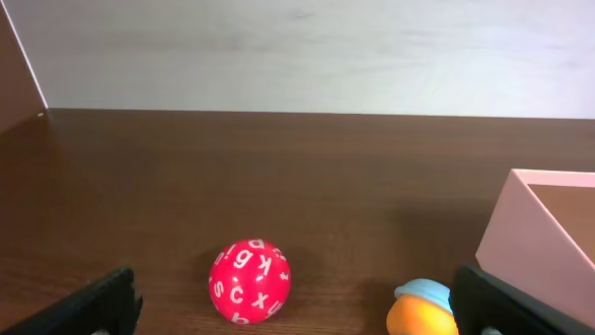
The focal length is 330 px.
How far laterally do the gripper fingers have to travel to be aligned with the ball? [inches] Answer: 1.3 left
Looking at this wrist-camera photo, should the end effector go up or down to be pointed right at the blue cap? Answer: down
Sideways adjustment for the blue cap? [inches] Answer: 3.6 right
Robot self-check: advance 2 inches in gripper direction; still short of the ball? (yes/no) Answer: yes
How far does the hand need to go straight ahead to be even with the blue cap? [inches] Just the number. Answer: 4.0
